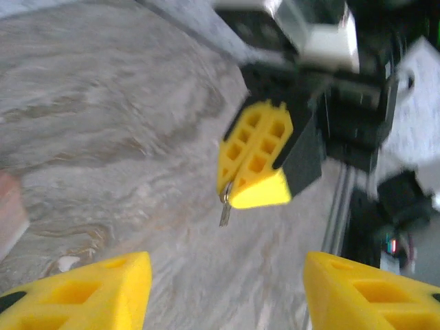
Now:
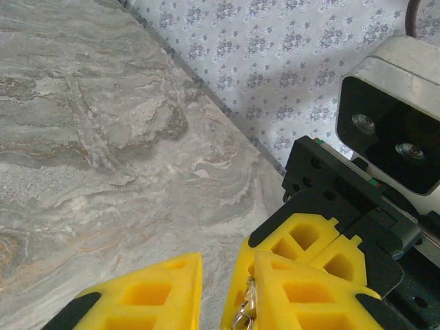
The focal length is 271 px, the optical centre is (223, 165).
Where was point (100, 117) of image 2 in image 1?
[143, 112]
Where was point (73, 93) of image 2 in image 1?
[116, 96]
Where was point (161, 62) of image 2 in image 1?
[185, 45]
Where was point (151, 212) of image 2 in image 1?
[208, 186]
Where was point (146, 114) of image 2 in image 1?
[183, 99]
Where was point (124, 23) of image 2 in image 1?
[143, 19]
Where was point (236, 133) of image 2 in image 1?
hidden
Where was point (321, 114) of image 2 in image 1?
hidden
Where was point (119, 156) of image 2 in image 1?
[168, 142]
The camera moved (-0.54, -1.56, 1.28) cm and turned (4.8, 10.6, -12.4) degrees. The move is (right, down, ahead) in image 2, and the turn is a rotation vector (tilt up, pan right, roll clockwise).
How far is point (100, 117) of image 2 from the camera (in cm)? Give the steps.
Same point in image 1: (143, 112)
Lens distortion: small
Without the rotation = (143, 112) rotated by (-4.8, -10.6, 12.4) degrees = (99, 110)
Parallax in y = 110 - 117 = -7 px, too small to triangulate
Estimated depth ~ 44.8 cm
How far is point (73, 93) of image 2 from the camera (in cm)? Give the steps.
Same point in image 1: (116, 96)
Lens distortion: small
Without the rotation = (116, 96) rotated by (-4.8, -10.6, 12.4) degrees = (73, 86)
Parallax in y = 86 - 93 = -7 px, too small to triangulate
Estimated depth ~ 44.1 cm
